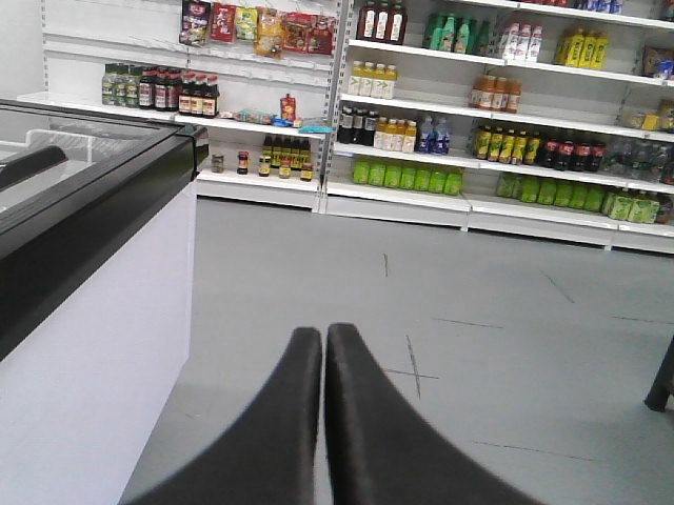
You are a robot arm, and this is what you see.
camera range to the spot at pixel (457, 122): 3326 millimetres.
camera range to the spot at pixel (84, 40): 3201 millimetres.
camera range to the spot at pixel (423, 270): 2550 millimetres.
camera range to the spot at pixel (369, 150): 3108 millimetres.
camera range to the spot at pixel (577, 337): 2131 millimetres.
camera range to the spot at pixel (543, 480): 1397 millimetres.
